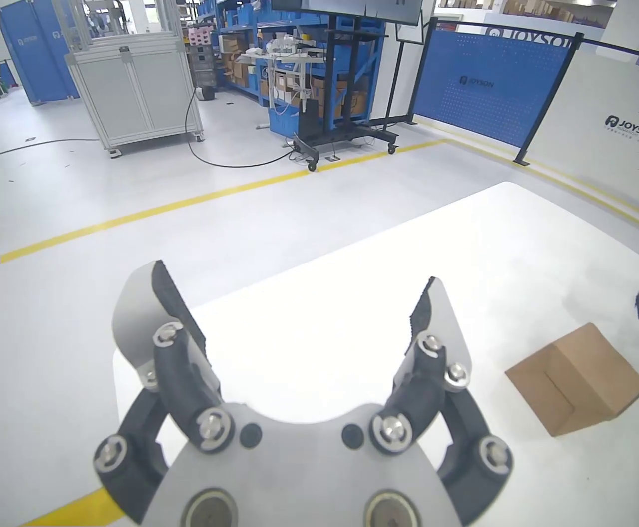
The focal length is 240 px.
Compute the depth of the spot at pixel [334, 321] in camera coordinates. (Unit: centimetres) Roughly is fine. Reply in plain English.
The spot at pixel [334, 321] has a depth from the camera of 32 centimetres.

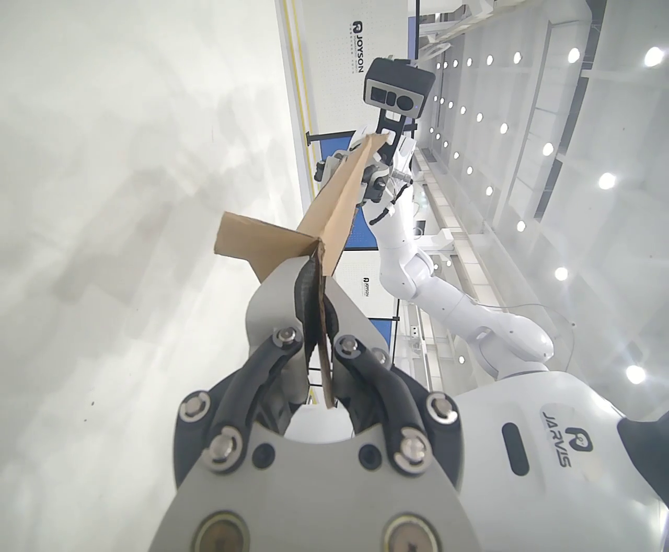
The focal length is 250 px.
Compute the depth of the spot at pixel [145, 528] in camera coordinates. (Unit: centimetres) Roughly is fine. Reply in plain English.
The spot at pixel [145, 528] has a depth from the camera of 20 centimetres.

